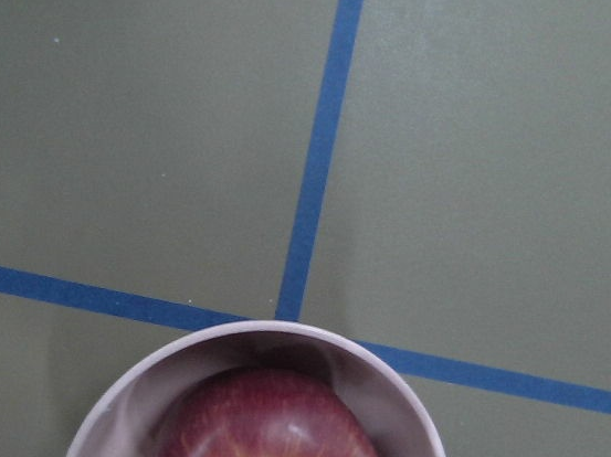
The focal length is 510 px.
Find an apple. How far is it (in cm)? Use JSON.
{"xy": [261, 438], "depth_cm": 15.5}
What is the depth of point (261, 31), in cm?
20.5
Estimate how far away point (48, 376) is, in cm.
20.2
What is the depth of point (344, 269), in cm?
21.2
